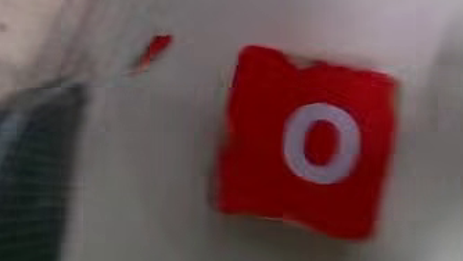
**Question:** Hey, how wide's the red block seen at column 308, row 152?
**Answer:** around 3.0 cm

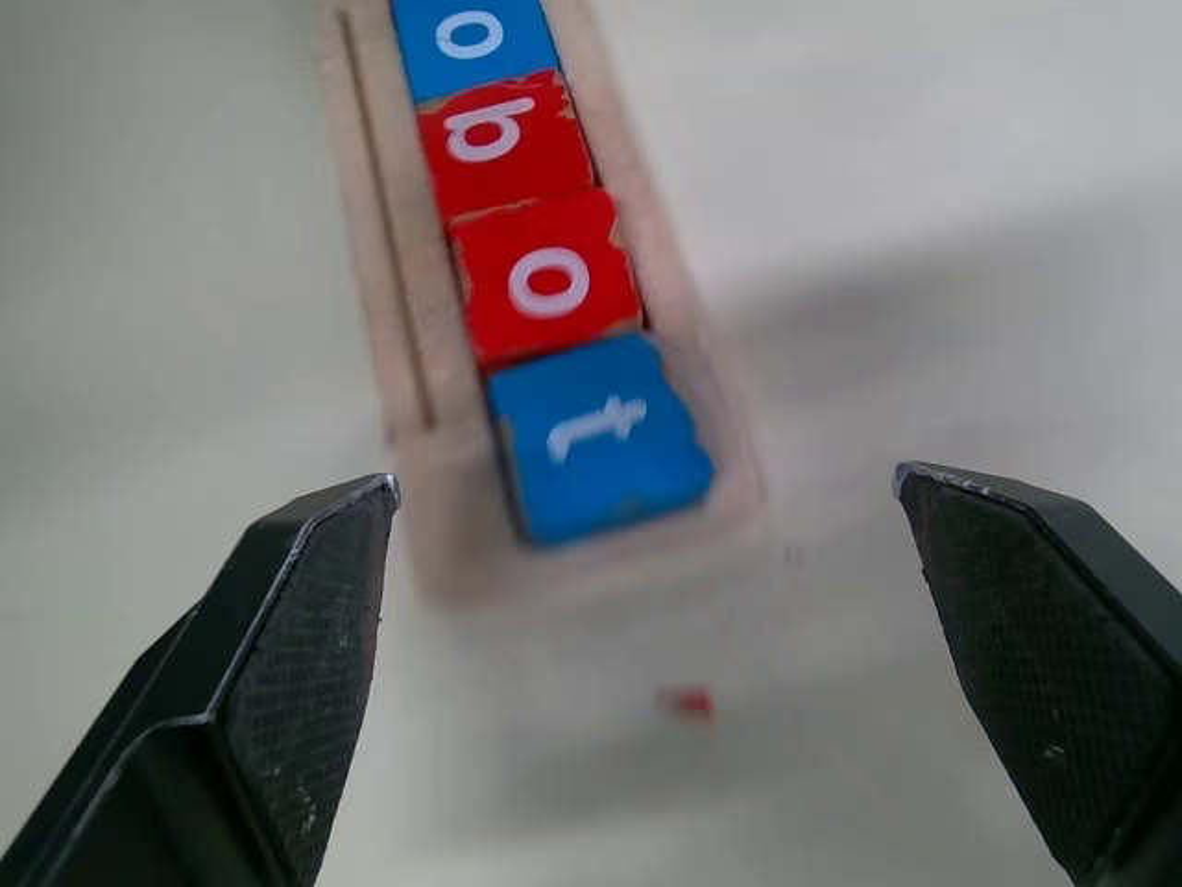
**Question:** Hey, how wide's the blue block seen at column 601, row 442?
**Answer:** around 3.0 cm

